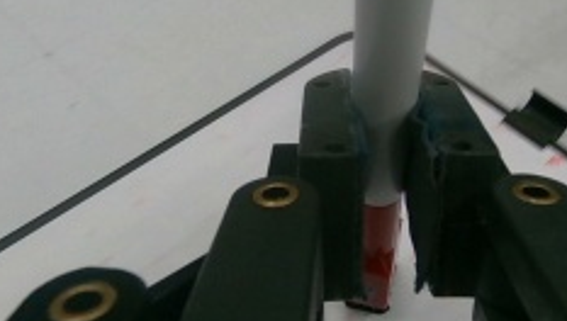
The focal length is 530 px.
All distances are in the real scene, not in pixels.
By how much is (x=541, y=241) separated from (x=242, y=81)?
136mm

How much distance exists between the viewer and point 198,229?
0.147 m

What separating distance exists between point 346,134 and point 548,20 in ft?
0.534

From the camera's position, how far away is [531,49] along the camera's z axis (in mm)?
193

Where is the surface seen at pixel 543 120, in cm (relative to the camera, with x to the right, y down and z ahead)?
(8.6, -1.3, 16.5)

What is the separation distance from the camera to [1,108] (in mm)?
179

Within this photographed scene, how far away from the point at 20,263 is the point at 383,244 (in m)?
0.096

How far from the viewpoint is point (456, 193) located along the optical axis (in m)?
0.077

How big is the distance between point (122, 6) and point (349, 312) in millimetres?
148

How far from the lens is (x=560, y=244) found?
0.200 feet

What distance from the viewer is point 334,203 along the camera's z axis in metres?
0.081

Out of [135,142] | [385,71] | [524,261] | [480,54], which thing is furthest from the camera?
[480,54]

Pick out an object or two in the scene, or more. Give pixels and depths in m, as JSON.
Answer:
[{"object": "marker", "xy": [397, 6], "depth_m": 0.077}]

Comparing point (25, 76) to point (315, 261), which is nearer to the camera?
point (315, 261)

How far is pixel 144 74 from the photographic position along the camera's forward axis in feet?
0.616

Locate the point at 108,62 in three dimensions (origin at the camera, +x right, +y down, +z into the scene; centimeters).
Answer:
(-6.0, -3.5, 19.2)

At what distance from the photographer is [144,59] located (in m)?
0.192

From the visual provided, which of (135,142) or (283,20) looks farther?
(283,20)
